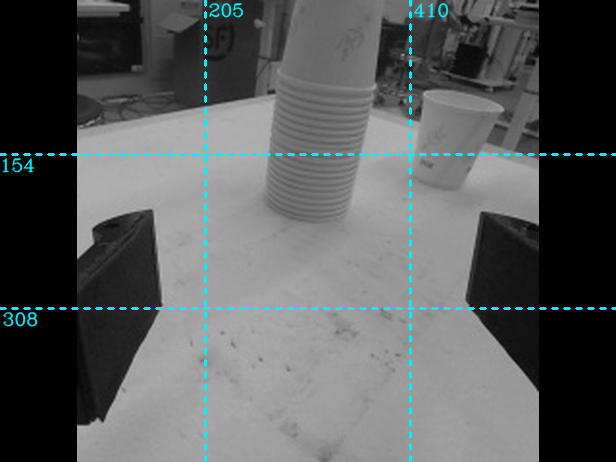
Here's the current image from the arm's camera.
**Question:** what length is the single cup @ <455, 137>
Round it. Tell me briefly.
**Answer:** Roughly 0.10 m at its longest.

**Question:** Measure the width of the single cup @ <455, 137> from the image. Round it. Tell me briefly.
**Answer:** 0.06 m

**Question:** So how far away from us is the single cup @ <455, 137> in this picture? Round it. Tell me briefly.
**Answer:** Around 0.38 m.

